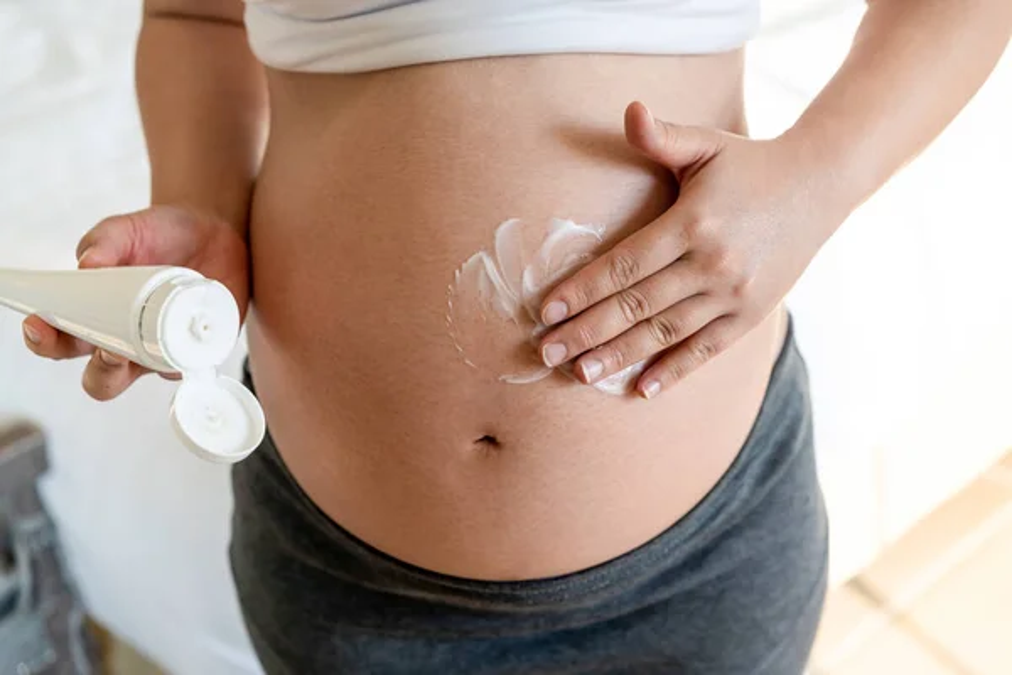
How wide is the tube cap located at column 218, row 419, so I know how far to open the claw? Answer: 44mm
